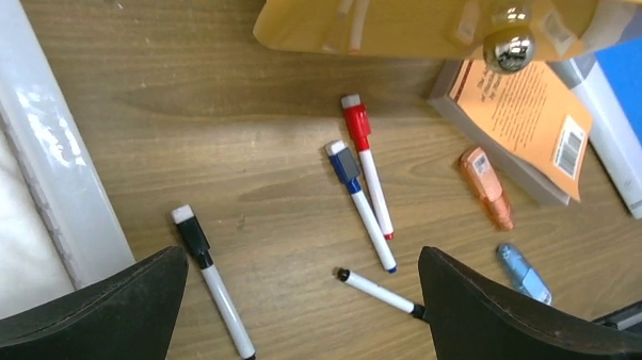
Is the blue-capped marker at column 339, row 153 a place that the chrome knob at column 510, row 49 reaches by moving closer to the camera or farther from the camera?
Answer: farther
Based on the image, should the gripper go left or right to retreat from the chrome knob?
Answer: left
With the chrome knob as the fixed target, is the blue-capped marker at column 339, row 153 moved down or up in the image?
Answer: up
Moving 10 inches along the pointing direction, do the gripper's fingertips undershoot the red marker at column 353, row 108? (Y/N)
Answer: N
